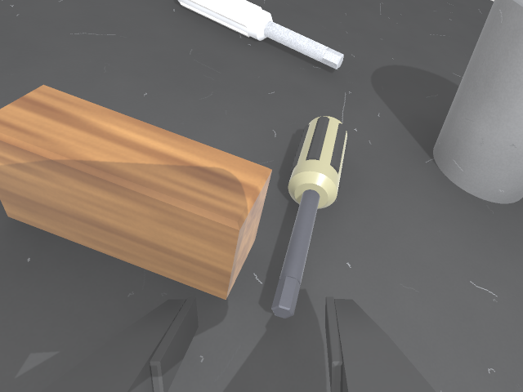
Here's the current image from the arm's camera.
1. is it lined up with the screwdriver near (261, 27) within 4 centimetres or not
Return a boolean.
false
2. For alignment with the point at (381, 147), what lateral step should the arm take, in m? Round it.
right: 0.05
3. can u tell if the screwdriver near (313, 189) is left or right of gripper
right
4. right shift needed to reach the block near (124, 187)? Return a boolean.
false
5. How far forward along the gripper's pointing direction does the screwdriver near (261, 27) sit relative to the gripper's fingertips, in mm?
160
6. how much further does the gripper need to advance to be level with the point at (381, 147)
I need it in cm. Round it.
10
